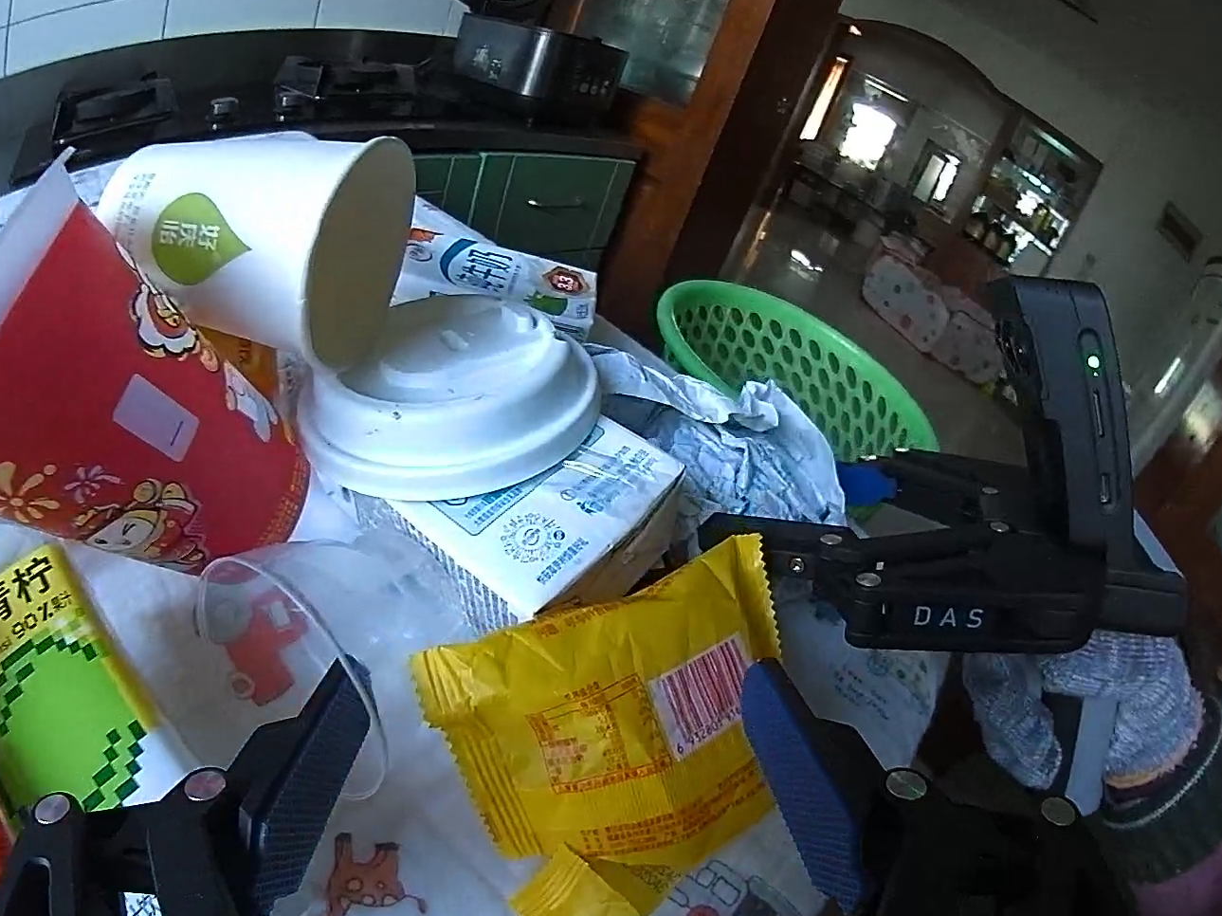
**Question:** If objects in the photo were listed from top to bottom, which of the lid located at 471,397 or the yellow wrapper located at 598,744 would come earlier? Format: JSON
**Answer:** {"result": "the lid"}

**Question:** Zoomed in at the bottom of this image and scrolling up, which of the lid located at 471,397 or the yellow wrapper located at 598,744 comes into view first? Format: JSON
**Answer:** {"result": "the yellow wrapper"}

